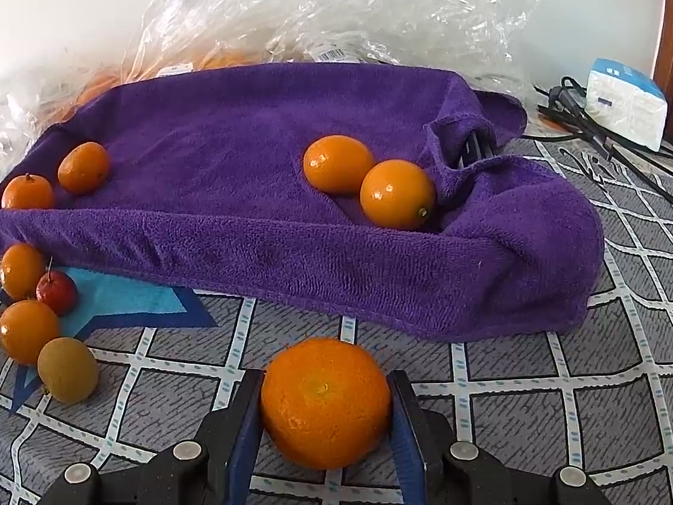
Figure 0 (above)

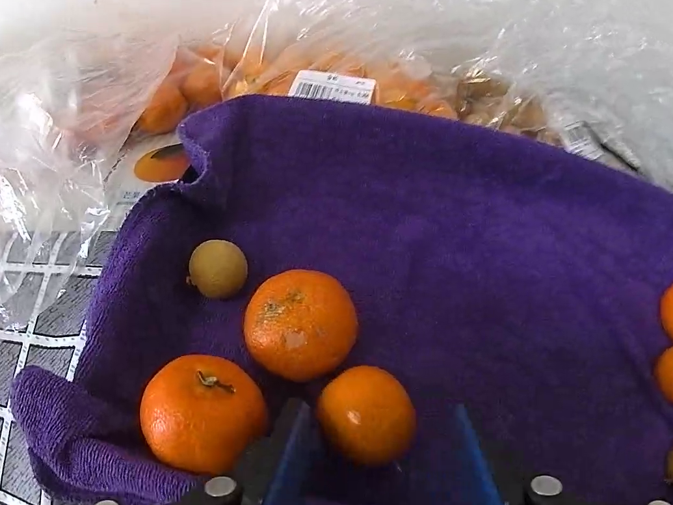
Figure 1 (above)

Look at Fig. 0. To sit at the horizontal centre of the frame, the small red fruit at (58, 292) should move right.
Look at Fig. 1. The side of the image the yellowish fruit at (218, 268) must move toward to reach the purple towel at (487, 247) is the right.
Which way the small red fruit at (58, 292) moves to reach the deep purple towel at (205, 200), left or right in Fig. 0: right.
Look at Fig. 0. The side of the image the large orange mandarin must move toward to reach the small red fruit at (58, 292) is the left.
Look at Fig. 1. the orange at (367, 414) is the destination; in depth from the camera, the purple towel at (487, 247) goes closer
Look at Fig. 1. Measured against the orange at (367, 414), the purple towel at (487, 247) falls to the right in the image.
